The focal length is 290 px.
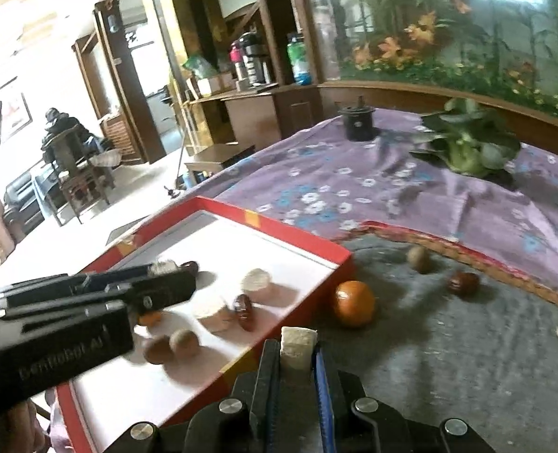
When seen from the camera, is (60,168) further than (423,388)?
Yes

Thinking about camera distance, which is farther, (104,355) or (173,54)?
(173,54)

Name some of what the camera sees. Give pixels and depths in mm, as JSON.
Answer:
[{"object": "gray mat", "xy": [500, 366], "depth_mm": 145}, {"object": "orange", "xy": [353, 303], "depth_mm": 193}, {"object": "pale chunk", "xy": [298, 352], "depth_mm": 108}]

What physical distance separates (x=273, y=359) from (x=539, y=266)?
0.29 meters

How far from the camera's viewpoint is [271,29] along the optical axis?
4.513ft

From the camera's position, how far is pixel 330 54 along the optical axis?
1.33m

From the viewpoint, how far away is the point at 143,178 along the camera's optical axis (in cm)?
311.3

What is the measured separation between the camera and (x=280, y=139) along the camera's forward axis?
1.62m

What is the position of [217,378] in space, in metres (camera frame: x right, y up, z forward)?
(-0.038, -0.090, 0.153)

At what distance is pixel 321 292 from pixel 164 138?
166.18 inches

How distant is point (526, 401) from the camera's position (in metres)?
0.12

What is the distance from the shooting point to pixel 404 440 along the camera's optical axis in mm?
52

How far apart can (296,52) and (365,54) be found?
14.21 inches

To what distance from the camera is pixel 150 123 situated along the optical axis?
11.188 feet

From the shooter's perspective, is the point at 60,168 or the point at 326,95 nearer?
the point at 326,95

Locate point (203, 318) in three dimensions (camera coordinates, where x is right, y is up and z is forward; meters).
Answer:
(-0.059, -0.069, 0.209)

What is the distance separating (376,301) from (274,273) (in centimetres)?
9.7

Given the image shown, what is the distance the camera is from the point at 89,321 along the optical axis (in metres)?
0.07
